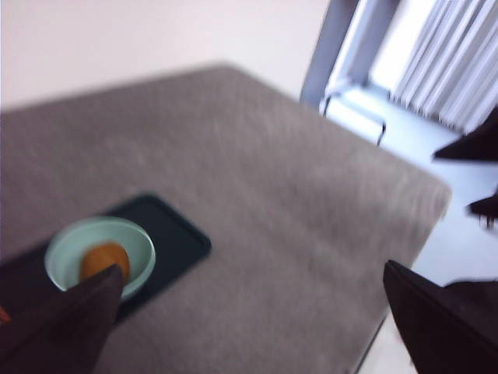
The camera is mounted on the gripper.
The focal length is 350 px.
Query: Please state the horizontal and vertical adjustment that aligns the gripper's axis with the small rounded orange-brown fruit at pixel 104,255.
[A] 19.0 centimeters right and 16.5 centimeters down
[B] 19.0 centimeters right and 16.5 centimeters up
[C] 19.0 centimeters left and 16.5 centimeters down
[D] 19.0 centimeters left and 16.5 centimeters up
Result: [C]
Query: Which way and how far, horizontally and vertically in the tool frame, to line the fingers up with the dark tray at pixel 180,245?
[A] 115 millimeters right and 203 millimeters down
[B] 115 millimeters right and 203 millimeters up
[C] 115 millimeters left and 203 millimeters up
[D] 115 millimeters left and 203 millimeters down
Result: [D]
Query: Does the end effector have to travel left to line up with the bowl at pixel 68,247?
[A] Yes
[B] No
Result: [A]
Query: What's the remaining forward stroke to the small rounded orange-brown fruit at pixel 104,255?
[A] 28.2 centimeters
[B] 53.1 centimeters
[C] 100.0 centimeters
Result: [A]
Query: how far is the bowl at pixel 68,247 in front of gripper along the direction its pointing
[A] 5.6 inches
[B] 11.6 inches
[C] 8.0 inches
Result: [B]
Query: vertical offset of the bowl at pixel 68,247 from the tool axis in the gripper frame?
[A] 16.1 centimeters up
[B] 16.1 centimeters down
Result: [B]
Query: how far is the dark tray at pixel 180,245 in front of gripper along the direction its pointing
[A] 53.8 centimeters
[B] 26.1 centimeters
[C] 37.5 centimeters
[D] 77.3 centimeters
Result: [C]
